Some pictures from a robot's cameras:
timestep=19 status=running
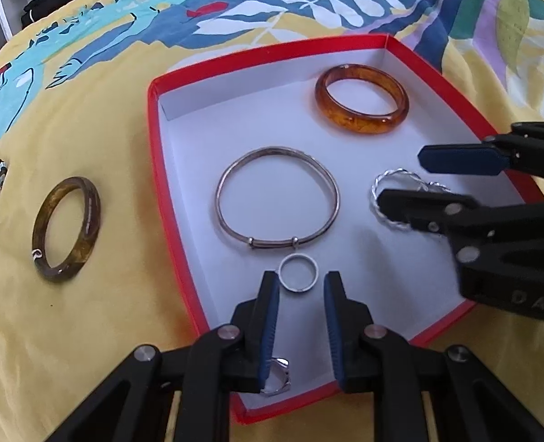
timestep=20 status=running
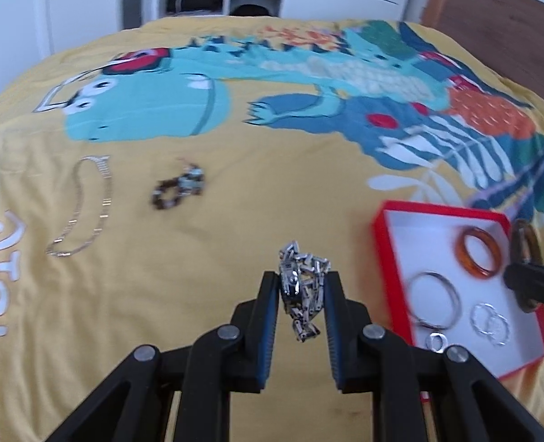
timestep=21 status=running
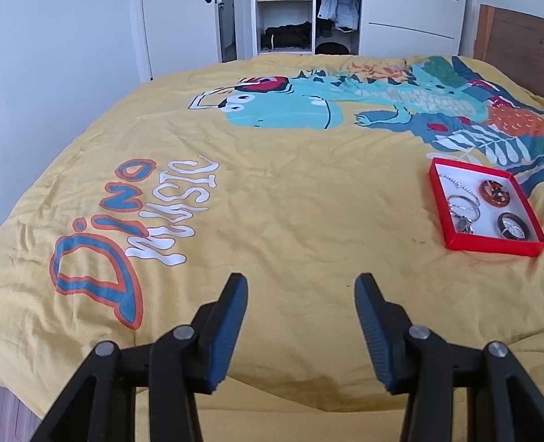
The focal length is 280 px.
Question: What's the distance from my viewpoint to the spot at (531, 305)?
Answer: The camera is 25.2cm from the spot at (531, 305).

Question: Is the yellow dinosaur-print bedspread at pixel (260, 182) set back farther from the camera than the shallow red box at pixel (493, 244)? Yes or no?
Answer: yes

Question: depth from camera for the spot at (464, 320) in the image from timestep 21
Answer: Looks like 27.0cm.

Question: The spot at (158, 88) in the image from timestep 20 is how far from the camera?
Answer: Looks like 46.5cm.

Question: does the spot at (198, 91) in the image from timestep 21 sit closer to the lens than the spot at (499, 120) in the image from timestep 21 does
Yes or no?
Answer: no

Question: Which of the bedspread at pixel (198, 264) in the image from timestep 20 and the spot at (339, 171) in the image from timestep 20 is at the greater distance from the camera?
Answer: I think the spot at (339, 171) in the image from timestep 20.

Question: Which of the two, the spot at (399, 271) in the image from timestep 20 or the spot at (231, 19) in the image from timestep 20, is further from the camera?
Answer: The spot at (231, 19) in the image from timestep 20 is the more distant one.

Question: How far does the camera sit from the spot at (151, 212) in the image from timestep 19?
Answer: About 15.5cm.

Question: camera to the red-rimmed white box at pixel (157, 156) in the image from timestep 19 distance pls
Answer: Approximately 13.5cm.

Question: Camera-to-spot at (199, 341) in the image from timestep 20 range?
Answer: It's roughly 7.7cm from the lens.

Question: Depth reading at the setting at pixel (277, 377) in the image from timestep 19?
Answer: I'd estimate 11.5cm.

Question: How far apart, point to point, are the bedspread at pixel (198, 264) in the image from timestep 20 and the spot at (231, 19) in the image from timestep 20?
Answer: Estimated: 99.1cm.

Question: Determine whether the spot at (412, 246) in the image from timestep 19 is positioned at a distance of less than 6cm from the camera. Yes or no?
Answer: no

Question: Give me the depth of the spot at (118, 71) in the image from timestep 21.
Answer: Looks like 177.4cm.

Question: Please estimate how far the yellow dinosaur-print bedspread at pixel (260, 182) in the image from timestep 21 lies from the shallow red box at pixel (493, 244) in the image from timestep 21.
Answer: Somewhere around 41.3cm.

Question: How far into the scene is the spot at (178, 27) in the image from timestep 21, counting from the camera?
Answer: Depth: 168.5cm.

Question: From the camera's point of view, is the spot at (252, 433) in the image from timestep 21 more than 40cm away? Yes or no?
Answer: no

